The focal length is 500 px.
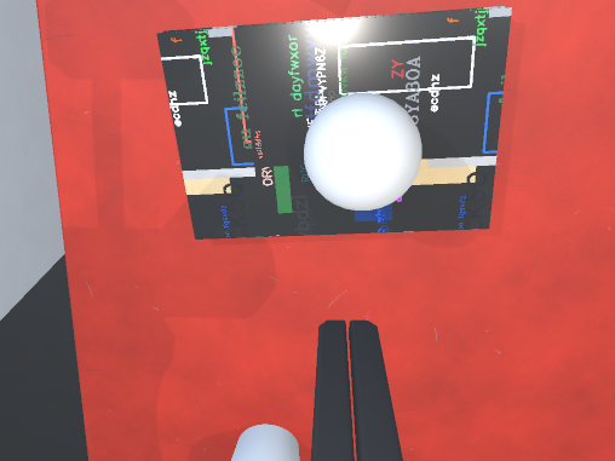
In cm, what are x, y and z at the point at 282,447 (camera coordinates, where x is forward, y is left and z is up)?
(39.0, 1.9, -16.7)

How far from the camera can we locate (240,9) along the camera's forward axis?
0.263 metres

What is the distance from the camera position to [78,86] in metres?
0.286

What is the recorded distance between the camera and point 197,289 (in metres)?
0.349

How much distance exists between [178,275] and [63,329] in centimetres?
105.9

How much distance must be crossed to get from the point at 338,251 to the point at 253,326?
88 millimetres

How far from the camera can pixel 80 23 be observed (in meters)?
0.270

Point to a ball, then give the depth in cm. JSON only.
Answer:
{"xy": [362, 151], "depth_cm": 22.4}

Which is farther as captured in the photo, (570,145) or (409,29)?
(570,145)

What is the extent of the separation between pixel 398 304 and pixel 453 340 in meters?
0.051

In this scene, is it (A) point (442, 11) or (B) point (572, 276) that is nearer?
(A) point (442, 11)

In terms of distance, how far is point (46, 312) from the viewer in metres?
1.219

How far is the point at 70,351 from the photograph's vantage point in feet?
4.178

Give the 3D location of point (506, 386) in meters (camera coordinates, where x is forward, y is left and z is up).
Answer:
(0.377, -0.148, -0.116)

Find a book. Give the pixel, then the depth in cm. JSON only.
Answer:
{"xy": [304, 67], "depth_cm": 26.4}

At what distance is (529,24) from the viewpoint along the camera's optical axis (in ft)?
0.854

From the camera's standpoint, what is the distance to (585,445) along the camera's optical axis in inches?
15.78

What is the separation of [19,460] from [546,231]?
1.679 meters

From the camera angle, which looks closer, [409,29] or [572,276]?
[409,29]
